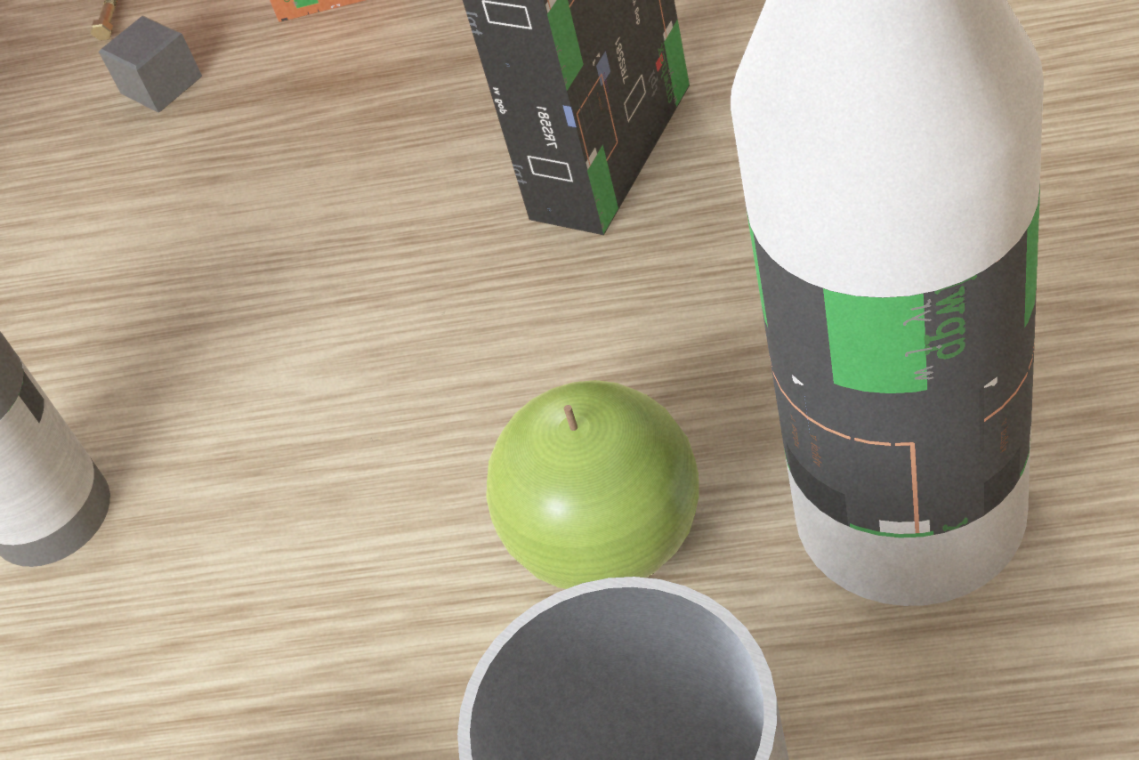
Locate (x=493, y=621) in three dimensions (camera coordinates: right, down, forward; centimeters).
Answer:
(-2.6, 8.1, 55.1)

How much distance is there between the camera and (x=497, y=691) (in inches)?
16.37

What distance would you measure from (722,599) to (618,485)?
6.3 cm

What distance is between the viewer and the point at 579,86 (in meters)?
0.604

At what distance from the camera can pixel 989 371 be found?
1.450 ft

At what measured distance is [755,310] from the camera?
0.614 m

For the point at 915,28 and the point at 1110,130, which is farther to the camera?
the point at 1110,130

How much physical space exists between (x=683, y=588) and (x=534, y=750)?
71 mm

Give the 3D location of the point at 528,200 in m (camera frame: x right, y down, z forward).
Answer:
(-0.017, -0.072, 0.657)

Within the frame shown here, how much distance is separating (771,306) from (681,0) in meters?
0.326

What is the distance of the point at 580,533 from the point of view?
50.7 centimetres

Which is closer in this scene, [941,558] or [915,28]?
[915,28]

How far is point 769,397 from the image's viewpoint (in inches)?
23.13

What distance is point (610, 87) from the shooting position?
0.628 meters

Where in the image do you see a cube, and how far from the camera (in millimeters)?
[150,63], 742 millimeters

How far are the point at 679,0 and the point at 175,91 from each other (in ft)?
0.772

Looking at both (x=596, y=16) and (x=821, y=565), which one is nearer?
(x=821, y=565)

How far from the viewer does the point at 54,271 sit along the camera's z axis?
27.72 inches
